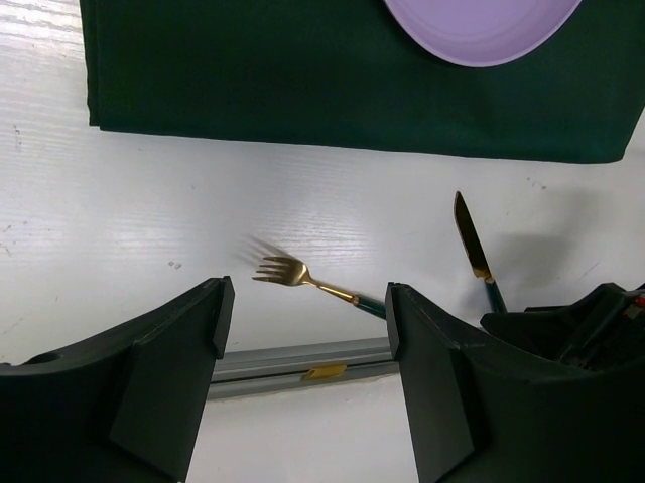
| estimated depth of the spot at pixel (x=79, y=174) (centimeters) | 23.7 |
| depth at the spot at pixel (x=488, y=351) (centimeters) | 8.2 |
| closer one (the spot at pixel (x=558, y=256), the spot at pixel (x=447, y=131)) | spot at pixel (x=447, y=131) |
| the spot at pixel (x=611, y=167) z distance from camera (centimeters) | 42.0 |
